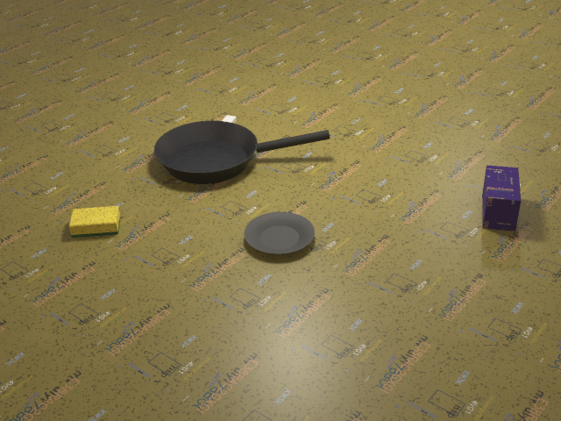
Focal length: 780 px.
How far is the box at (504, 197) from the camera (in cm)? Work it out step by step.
True size ~ 7.7 cm
Edges: (482, 196), (520, 199)
Size in pixels = sqrt((520 - 482)**2 + (199 - 196)**2) = 38 px
Depth = focal length * true size / size in pixels = 780 * 7.7 / 38 = 158.1 cm
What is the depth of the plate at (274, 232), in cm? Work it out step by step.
True size ~ 13.9 cm
Edges: (244, 232), (314, 232)
Size in pixels = 314 - 244 = 70 px
Depth = focal length * true size / size in pixels = 780 * 13.9 / 70 = 154.9 cm
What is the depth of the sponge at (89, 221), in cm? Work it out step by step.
True size ~ 10.3 cm
Edges: (69, 223), (119, 219)
Size in pixels = sqrt((119 - 69)**2 + (223 - 219)**2) = 50 px
Depth = focal length * true size / size in pixels = 780 * 10.3 / 50 = 160.7 cm
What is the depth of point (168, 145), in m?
1.854
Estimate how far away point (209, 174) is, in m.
1.717
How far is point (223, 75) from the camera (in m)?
2.215
